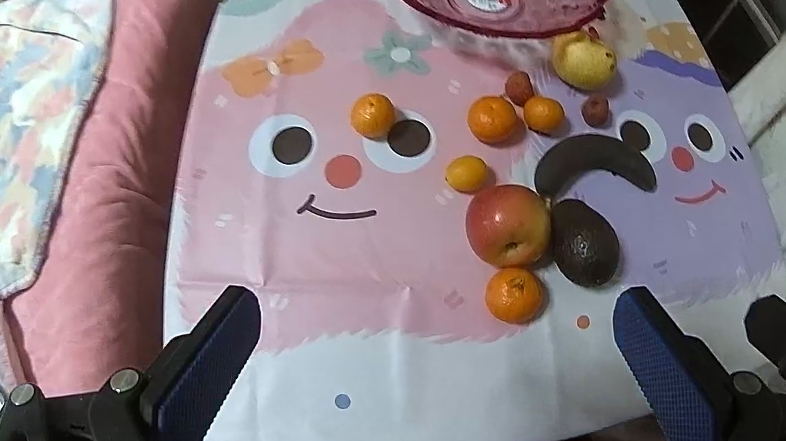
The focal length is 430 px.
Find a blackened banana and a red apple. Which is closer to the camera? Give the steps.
Blackened banana: at (595, 163), depth ≈ 39.1 cm
Red apple: at (509, 224), depth ≈ 31.5 cm
Comparison: 31.5 < 39.1
Closer to the camera: red apple
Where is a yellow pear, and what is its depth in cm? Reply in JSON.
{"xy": [583, 59], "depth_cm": 40.3}
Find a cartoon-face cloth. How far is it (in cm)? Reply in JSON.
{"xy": [325, 214], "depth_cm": 36.2}
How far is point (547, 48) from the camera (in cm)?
47.2
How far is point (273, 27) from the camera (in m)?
0.451
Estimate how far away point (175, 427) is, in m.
0.064
